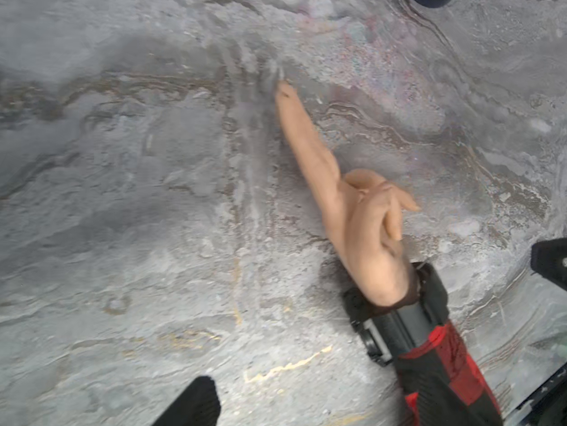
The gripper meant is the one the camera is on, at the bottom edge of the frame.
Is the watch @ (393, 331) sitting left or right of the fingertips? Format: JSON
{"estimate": "right"}

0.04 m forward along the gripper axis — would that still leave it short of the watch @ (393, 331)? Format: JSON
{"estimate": true}

